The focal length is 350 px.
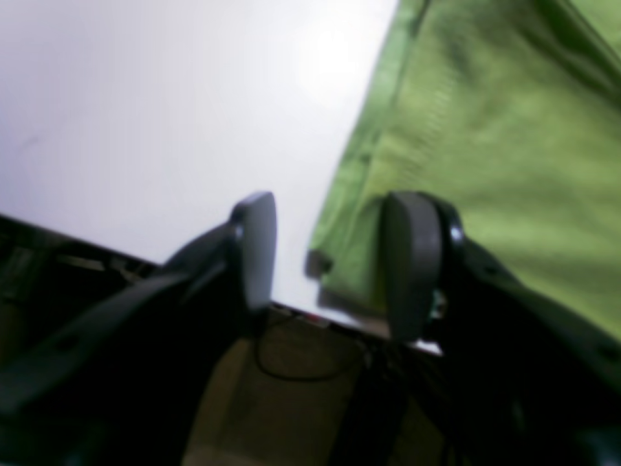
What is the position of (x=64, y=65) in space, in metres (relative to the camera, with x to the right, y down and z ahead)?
(-0.088, -0.060, 0.131)

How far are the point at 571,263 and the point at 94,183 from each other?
0.582ft

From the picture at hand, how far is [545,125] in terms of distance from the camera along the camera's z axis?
134 millimetres

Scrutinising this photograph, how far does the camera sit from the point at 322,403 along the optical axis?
34.55 inches

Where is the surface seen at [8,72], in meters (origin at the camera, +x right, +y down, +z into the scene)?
(-0.107, -0.057, 0.131)

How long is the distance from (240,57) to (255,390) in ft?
2.915

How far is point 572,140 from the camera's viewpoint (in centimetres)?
13.4

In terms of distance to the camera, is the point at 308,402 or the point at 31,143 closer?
the point at 31,143

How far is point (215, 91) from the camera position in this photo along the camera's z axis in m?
0.128

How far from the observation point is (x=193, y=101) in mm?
129

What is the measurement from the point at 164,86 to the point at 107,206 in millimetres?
47

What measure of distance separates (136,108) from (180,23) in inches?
1.38

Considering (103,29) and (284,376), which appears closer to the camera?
(103,29)

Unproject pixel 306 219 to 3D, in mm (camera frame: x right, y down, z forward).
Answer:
(-1, -5, 126)

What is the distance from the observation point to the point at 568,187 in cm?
13.2

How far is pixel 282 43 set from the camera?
0.128 m

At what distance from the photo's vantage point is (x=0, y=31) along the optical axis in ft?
0.435

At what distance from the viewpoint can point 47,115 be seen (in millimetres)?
130

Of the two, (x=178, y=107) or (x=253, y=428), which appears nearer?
(x=178, y=107)

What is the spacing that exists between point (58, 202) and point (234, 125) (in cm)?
6.6

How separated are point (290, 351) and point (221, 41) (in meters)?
0.845
